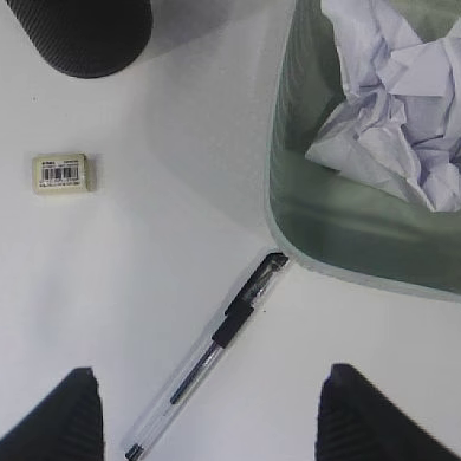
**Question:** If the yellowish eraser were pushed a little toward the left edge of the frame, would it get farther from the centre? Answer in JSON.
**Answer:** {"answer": "yes"}

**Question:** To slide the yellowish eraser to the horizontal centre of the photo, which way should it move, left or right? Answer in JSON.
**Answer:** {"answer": "right"}

